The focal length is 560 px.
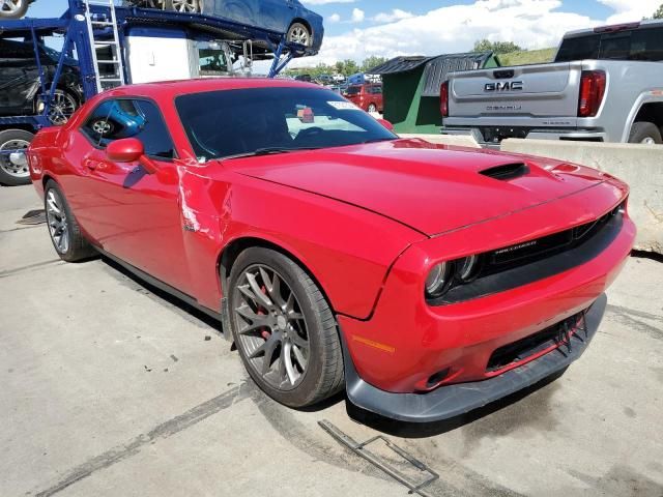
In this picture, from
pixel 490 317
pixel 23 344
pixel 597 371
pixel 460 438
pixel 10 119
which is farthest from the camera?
pixel 10 119

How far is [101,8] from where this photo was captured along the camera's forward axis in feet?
30.8

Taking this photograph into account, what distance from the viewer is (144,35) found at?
10070 millimetres

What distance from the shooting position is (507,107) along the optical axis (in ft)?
19.7

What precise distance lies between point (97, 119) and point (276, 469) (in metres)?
3.17

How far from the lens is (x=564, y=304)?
86.3 inches

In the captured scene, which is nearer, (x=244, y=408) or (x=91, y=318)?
(x=244, y=408)

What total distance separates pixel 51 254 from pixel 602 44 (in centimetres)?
727

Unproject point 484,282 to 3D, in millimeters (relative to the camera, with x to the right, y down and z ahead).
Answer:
(569, 125, 2086)

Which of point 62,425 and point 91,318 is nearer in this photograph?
point 62,425

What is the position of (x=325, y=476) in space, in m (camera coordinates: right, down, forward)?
(-0.02, 0.90, 2.20)

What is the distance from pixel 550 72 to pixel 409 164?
11.6 ft

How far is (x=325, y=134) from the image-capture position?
11.3 ft

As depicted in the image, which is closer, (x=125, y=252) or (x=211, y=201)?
(x=211, y=201)

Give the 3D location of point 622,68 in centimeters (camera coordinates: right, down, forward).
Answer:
(278, -172, 536)

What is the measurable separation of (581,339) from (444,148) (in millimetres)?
1277

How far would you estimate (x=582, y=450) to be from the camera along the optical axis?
230 centimetres

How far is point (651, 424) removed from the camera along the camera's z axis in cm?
247

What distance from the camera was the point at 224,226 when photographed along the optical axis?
8.80ft

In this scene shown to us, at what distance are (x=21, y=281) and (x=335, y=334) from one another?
358 centimetres

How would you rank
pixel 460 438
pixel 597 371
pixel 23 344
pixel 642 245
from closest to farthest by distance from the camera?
1. pixel 460 438
2. pixel 597 371
3. pixel 23 344
4. pixel 642 245

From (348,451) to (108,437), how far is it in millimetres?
1085

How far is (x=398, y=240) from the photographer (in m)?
1.94
